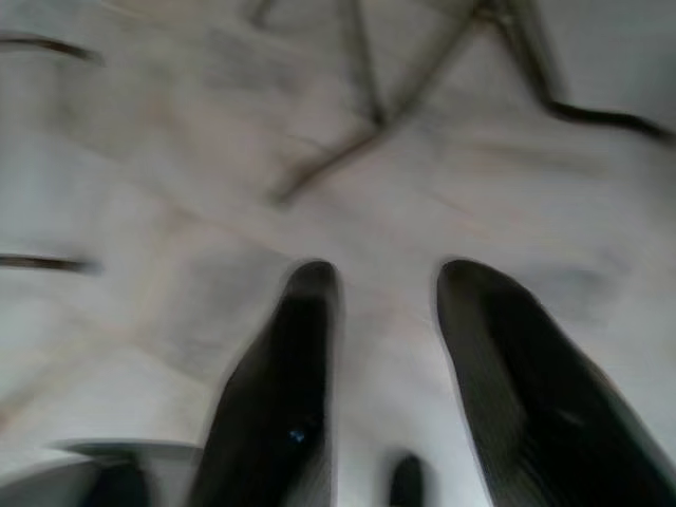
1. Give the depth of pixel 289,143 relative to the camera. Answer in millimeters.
Approx. 814 millimeters
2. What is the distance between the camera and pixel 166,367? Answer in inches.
Approx. 29.6 inches
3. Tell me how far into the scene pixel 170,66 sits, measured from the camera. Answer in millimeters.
Approx. 892 millimeters
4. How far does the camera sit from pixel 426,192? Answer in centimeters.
Approx. 78.2 centimeters
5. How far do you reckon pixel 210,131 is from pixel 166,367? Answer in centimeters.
Approx. 45.4 centimeters
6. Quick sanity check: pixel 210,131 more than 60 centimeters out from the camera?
Yes
